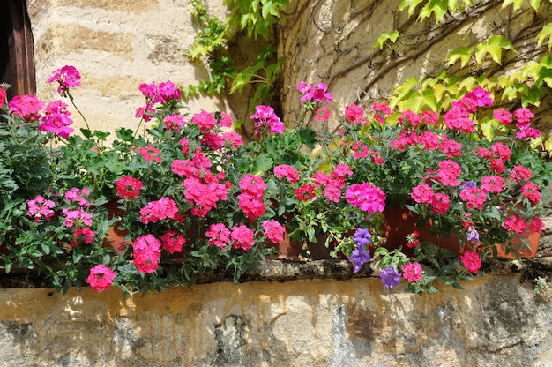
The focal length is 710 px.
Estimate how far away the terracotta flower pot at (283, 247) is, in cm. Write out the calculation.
Edge pixels: (268, 245), (302, 245)
Physical span ≈ 11.2 cm
Apparent span = 302 − 268 = 34 px
Distance from the camera = focal length × physical span ÷ apparent span = 710 × 11.2 ÷ 34 = 233.9 cm
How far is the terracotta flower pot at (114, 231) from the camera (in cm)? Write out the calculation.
Edge pixels: (111, 201), (119, 250)
Physical span ≈ 14.3 cm
Apparent span = √((119 − 111)² + (250 − 201)²) = 50 px
Distance from the camera = focal length × physical span ÷ apparent span = 710 × 14.3 ÷ 50 = 203.1 cm
